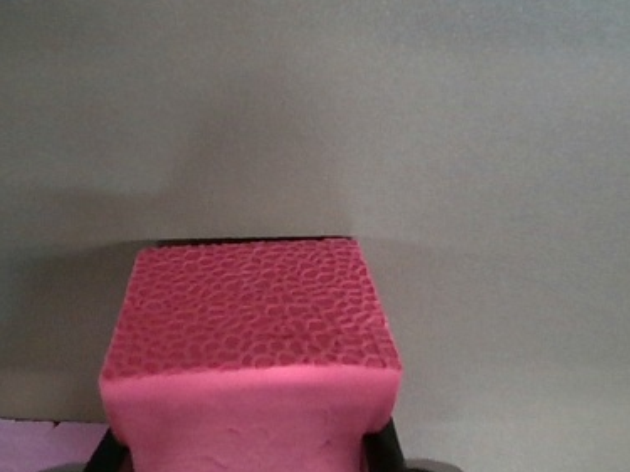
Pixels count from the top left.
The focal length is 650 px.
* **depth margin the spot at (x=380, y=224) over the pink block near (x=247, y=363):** 57 millimetres.
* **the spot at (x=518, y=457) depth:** 224 millimetres.
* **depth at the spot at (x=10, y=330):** 196 millimetres.
